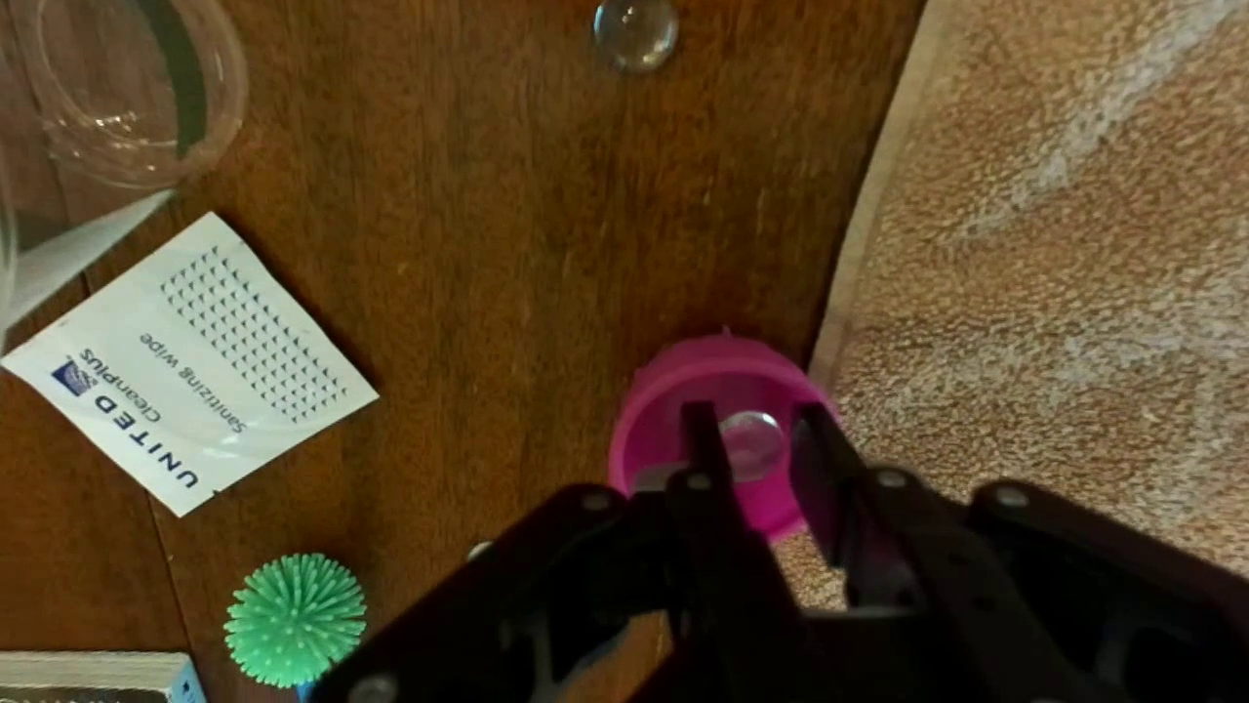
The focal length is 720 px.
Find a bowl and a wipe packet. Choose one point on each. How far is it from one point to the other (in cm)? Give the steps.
Bowl: pixel (723, 365), depth ~ 17.1 cm
Wipe packet: pixel (194, 365), depth ~ 20.1 cm
Difference across the image ~ 14.4 cm
Depth difference = 20.1 - 17.1 = 3.0 cm
Straight-line distance = sqrt(difference across the image**2 + depth difference**2) = sqrt(14.4**2 + 3.0**2) = 14.7 cm
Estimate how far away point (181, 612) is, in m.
0.246
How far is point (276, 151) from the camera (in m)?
0.178
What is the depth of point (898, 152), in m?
0.178
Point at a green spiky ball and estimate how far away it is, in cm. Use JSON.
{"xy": [296, 620], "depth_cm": 21.3}
